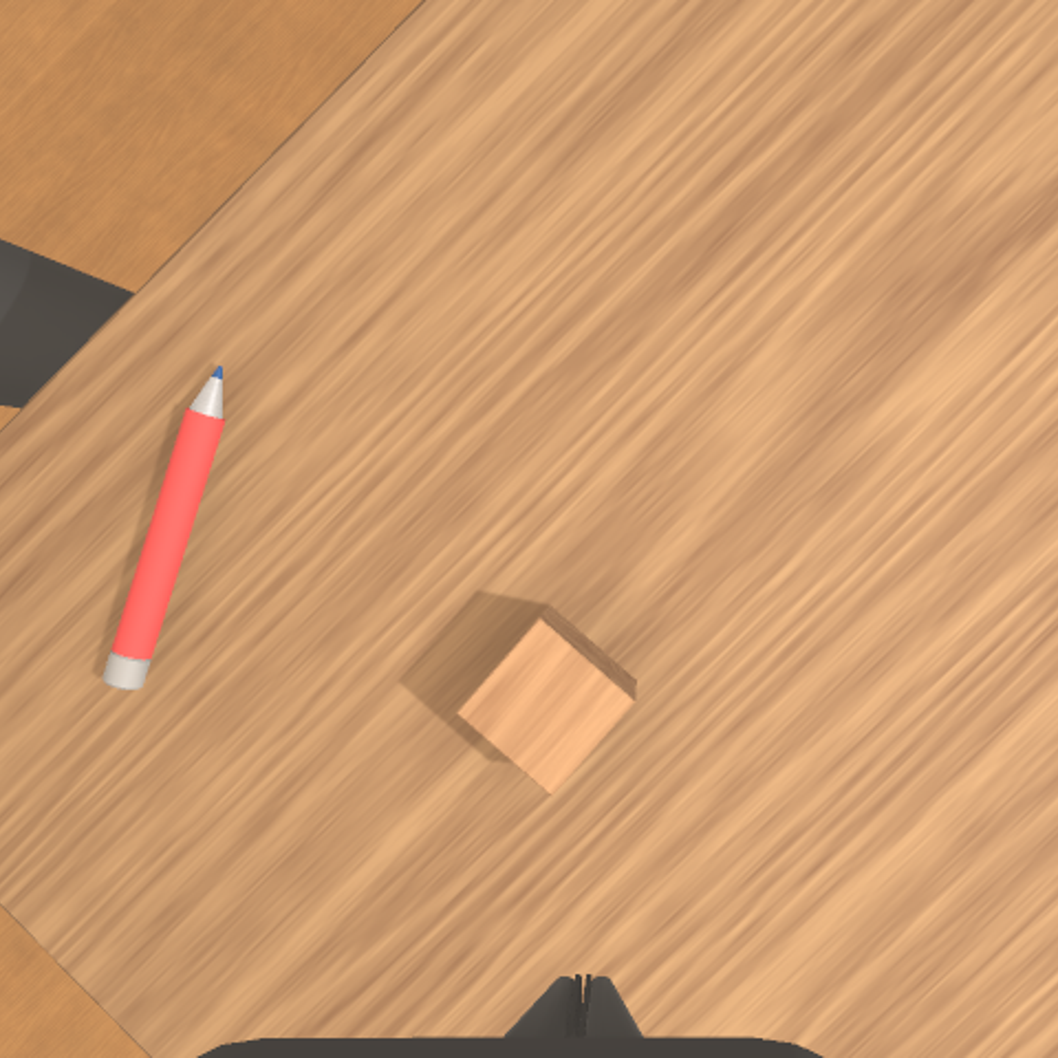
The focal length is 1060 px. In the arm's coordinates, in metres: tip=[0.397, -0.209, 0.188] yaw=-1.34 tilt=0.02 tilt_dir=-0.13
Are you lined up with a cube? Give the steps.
Cube: pixel (549, 702)
Spot straight below the gripper: (625, 660)
Offset right in the picture ≈ -0.025 m
Offset up in the picture ≈ -0.006 m
Picture right, in the arm's axes = (cos(yaw), sin(yaw)) = (cos(-1.34), sin(-1.34)) = (0.229, -0.973)
Picture up, in the arm's axes = (-sin(yaw), cos(yaw)) = (0.973, 0.229)
Move = offset right * picture right + offset up * picture up = -0.025 * (0.229, -0.973) + (-0.006) * (0.973, 0.229) = (-0.012, 0.023) m
New position = tip + move = (0.397, -0.209) + (-0.012, 0.023) = (0.385, -0.186) m
Length of the move = sqrt((-0.012)^2 + 0.023^2) = 0.026 m
Lined up (within 0.02 m)? 0.026 >= 0.02, so no
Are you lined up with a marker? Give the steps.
Marker: pixel (166, 538)
Spot straight below the gripper: (625, 660)
Offset right in the picture ≈ -0.170 m
Offset up in the picture ≈ 0.051 m
Picture right, in the arm's axes = (cos(yaw), sin(yaw)) = (cos(-1.34), sin(-1.34)) = (0.229, -0.973)
Picture up, in the arm's axes = (-sin(yaw), cos(yaw)) = (0.973, 0.229)
Move = offset right * picture right + offset up * picture up = -0.170 * (0.229, -0.973) + 0.051 * (0.973, 0.229) = (0.011, 0.177) m
New position = tip + move = (0.397, -0.209) + (0.011, 0.177) = (0.408, -0.032) m
Length of the move = sqrt(0.011^2 + 0.177^2) = 0.177 m
Lined up (within 0.02 m)? 0.177 >= 0.02, so no
